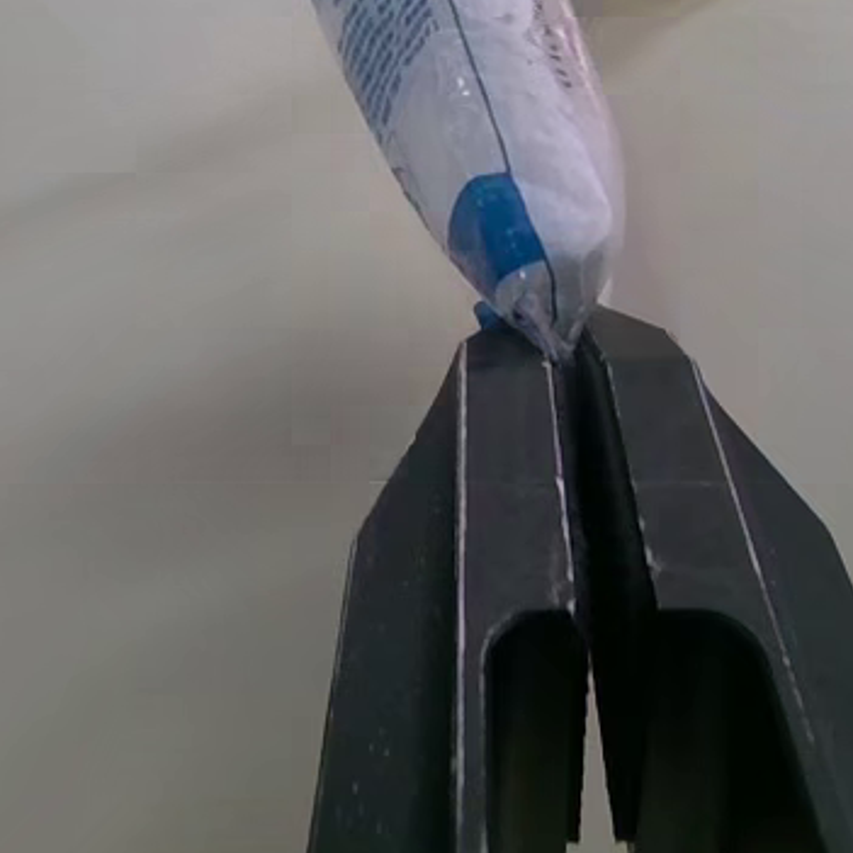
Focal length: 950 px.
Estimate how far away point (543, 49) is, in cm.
9.5
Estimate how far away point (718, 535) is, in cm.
6.3
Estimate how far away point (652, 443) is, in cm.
6.9
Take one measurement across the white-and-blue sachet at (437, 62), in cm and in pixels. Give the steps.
Actual span ≈ 2.6 cm
Edge pixels: (355, 101), (569, 1)
Span in the image = sqrt((569 - 355)^2 + (101 - 1)^2) = 236 px
